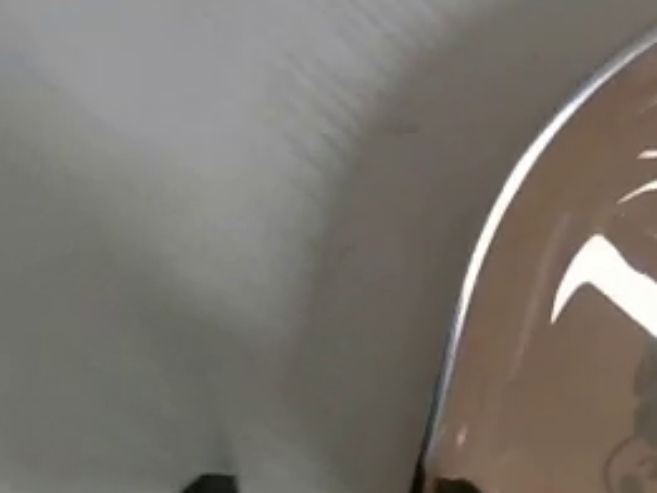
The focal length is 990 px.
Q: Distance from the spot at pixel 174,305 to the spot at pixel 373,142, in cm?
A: A string stretched from the spot at pixel 373,142 to the spot at pixel 174,305 would measure 3.6 cm.
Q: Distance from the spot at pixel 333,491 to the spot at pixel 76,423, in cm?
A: A string stretched from the spot at pixel 76,423 to the spot at pixel 333,491 would measure 4.0 cm.
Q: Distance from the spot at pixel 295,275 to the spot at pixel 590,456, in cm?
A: A string stretched from the spot at pixel 590,456 to the spot at pixel 295,275 would measure 5.8 cm.
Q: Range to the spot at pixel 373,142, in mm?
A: The z-distance from the camera to the spot at pixel 373,142 is 141 mm.
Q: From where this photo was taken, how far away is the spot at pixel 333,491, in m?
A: Measured from the camera, the spot at pixel 333,491 is 0.151 m away.
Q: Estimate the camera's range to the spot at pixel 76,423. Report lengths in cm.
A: The depth of the spot at pixel 76,423 is 14.2 cm.
